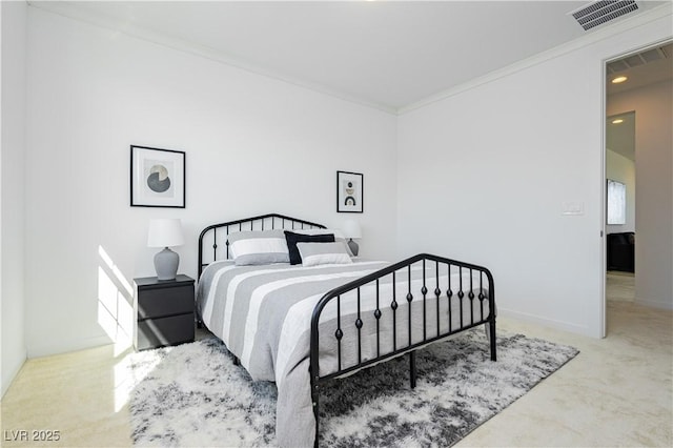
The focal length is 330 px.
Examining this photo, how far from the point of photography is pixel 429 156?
15.3 ft

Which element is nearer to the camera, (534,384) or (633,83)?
(534,384)

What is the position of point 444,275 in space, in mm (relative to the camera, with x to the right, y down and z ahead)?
(831, 393, 2531)

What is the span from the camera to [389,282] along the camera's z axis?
2.13 metres

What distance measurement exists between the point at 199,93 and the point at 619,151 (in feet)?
27.7

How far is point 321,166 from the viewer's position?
169 inches

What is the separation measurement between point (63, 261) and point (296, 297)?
221 cm

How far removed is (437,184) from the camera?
14.9ft

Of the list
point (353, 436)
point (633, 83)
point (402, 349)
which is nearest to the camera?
point (353, 436)

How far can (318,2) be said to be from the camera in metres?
2.67

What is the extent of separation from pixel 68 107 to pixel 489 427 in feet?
12.4

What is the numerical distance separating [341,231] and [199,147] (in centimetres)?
196

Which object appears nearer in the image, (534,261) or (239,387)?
(239,387)

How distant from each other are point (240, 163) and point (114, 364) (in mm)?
2164

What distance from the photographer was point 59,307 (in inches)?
105

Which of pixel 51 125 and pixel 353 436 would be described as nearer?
pixel 353 436

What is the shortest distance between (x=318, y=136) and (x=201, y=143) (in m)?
1.49

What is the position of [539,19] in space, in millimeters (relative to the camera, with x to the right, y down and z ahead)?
(1776, -1785, 2865)

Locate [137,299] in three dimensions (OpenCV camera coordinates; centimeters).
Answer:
(-159, 60, 263)

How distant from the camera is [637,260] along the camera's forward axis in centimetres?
434

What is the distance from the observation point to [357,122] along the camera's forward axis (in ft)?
15.3

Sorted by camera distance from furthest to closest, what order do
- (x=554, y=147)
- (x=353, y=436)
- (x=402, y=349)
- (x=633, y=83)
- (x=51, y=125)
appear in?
(x=633, y=83) > (x=554, y=147) > (x=51, y=125) > (x=402, y=349) > (x=353, y=436)

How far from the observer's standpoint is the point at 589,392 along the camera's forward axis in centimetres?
207
